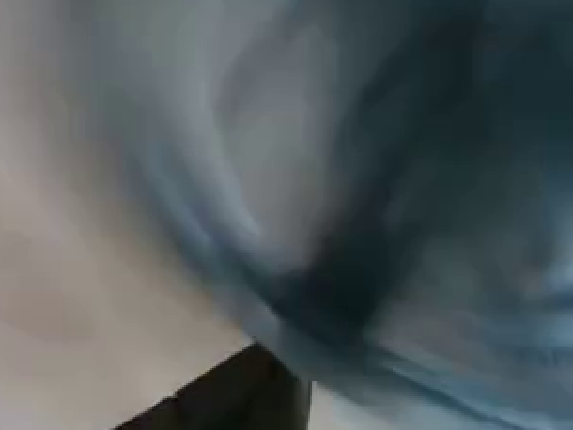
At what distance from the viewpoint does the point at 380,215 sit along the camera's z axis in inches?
4.09

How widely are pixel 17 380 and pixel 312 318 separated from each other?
58 mm

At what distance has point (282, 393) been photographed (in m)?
0.085

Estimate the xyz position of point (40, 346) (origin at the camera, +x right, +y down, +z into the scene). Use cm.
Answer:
(-4.5, 2.5, 12.1)

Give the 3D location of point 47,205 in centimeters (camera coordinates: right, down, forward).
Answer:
(-4.0, -0.1, 11.3)

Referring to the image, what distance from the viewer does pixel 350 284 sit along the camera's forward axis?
0.108 metres

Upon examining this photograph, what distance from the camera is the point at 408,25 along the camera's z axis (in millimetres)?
95

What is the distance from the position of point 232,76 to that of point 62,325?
0.056m

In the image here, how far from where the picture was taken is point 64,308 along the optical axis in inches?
4.66

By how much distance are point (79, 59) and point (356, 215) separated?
0.050 m

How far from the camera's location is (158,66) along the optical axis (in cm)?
10.3

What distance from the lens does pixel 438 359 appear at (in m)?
0.110

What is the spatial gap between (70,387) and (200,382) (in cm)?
5.2

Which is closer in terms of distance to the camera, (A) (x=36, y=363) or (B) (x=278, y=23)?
(B) (x=278, y=23)

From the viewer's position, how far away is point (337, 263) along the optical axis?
0.354ft

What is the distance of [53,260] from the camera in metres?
0.116

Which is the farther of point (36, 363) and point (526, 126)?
point (36, 363)

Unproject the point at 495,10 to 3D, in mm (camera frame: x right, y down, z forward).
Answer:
(33, -32, 92)

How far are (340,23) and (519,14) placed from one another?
2.8 centimetres

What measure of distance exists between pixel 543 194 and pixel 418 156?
2.2 centimetres
